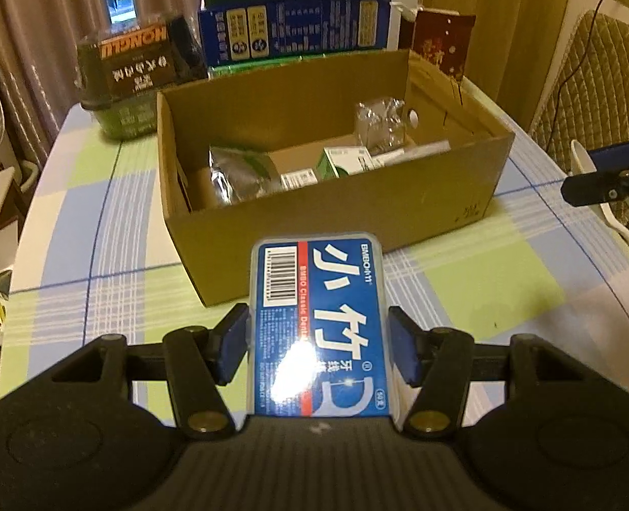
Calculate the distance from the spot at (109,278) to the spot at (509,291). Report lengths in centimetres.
It's about 44.5 centimetres.

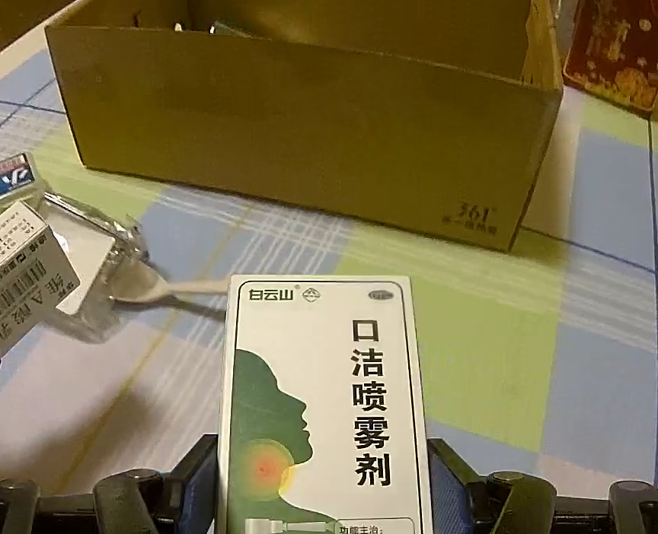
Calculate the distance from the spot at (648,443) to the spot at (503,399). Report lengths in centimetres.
It's about 9.5 centimetres.

